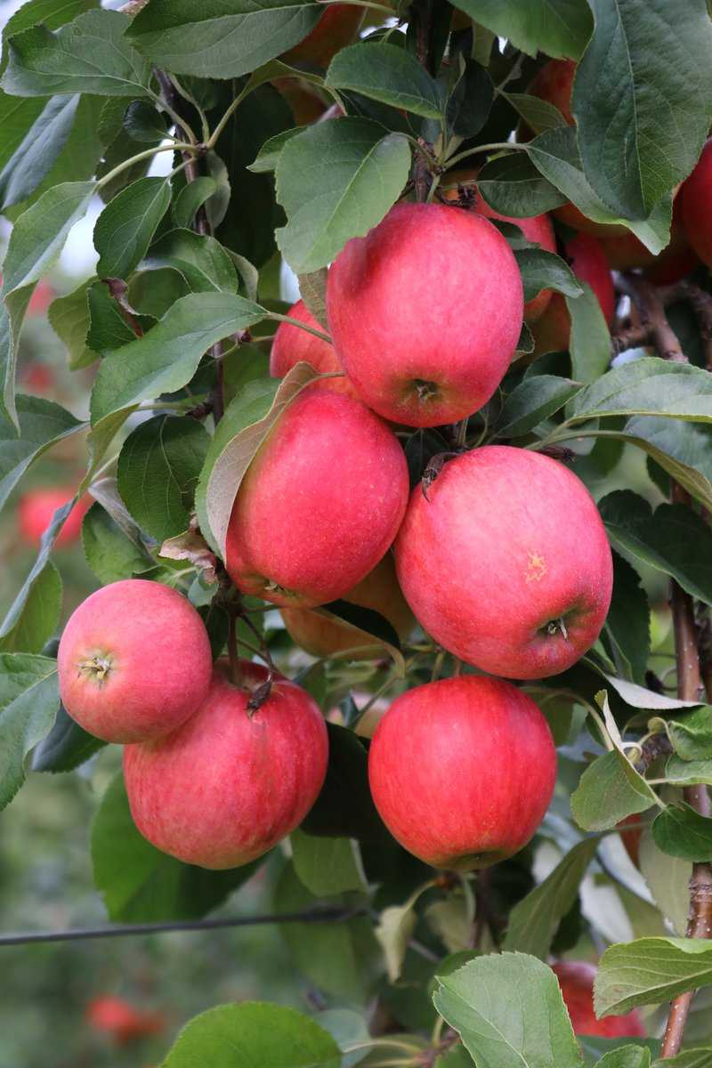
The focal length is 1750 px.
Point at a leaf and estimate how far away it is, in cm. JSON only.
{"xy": [240, 447], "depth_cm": 54.7}
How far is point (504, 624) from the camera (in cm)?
54.2
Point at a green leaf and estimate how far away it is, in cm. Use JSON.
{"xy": [167, 351], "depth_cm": 56.3}
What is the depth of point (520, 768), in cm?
57.3
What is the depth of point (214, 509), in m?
0.54
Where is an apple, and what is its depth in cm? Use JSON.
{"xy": [506, 562], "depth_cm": 53.8}
